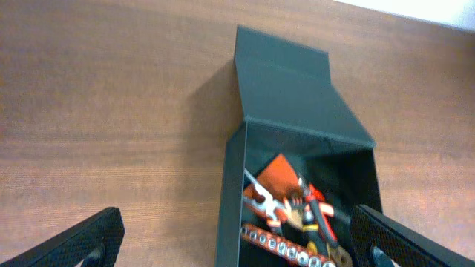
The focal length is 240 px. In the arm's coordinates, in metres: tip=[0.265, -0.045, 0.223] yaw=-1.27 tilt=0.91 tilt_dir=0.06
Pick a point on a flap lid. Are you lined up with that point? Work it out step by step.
Flap lid: pixel (291, 99)
Where the gripper would land if lowered straight down: (183, 233)
Error right in the image: about 0.136 m
Error up in the image: about 0.186 m
Image right, in the arm's axes = (cos(yaw), sin(yaw)) = (cos(-1.27), sin(-1.27)) = (0.296, -0.955)
Image up, in the arm's axes = (-sin(yaw), cos(yaw)) = (0.955, 0.296)
Move = error right * image right + error up * image up = 0.136 * (0.296, -0.955) + 0.186 * (0.955, 0.296) = (0.218, -0.075) m
Goal = tip + move = (0.265, -0.045) + (0.218, -0.075) = (0.483, -0.120) m
Distance to move = sqrt(0.218^2 + (-0.075)^2) = 0.231 m
Lined up (within 0.02 m)? 0.231 >= 0.02, so no
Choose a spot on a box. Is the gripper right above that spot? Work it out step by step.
Box: pixel (300, 123)
Where the gripper would land if lowered straight down: (183, 233)
Error right in the image: about 0.133 m
Error up in the image: about 0.134 m
Image right, in the arm's axes = (cos(yaw), sin(yaw)) = (cos(-1.27), sin(-1.27)) = (0.296, -0.955)
Image up, in the arm's axes = (-sin(yaw), cos(yaw)) = (0.955, 0.296)
Move = error right * image right + error up * image up = 0.133 * (0.296, -0.955) + 0.134 * (0.955, 0.296) = (0.167, -0.087) m
Goal = tip + move = (0.265, -0.045) + (0.167, -0.087) = (0.432, -0.132) m
Distance to move = sqrt(0.167^2 + (-0.087)^2) = 0.188 m
Lined up (within 0.02 m)? 0.188 >= 0.02, so no
